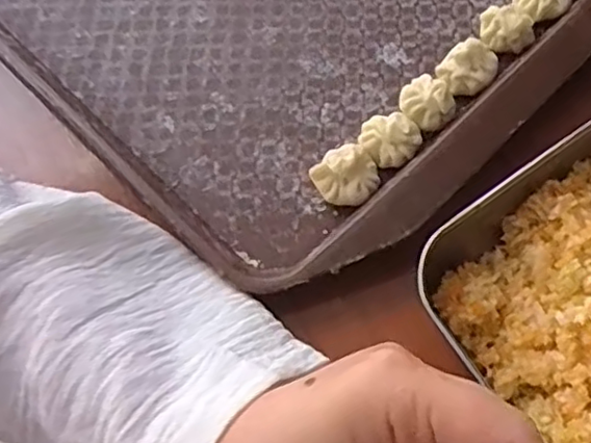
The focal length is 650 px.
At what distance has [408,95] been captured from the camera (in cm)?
33.5

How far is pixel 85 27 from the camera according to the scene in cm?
39.5

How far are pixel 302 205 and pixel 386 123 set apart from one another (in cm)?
6.0

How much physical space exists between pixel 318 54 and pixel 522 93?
0.119 metres

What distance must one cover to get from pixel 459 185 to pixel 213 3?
0.622 ft

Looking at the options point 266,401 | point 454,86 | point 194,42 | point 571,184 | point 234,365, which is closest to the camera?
point 266,401

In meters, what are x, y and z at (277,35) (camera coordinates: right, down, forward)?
(-0.009, -0.107, 0.377)

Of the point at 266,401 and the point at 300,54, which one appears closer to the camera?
the point at 266,401

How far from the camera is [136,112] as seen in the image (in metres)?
0.368

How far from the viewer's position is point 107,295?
28.0 centimetres

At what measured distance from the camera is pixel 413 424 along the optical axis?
197mm

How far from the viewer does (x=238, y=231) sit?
0.333 meters

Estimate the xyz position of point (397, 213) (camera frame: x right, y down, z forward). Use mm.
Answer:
(48, -4, 297)

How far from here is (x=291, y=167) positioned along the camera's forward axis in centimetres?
34.3

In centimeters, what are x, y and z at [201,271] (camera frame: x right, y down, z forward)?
(-4.1, 2.3, 31.5)

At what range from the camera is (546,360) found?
262 mm

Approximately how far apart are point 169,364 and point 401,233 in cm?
11.2

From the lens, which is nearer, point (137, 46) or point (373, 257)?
point (373, 257)

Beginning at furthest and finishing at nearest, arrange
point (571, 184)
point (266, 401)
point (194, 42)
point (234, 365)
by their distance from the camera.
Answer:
1. point (194, 42)
2. point (571, 184)
3. point (234, 365)
4. point (266, 401)

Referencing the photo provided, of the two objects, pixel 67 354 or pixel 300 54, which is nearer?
pixel 67 354

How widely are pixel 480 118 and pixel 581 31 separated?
0.083 m

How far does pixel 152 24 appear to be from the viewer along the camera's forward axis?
0.392m

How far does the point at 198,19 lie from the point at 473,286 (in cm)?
22.6
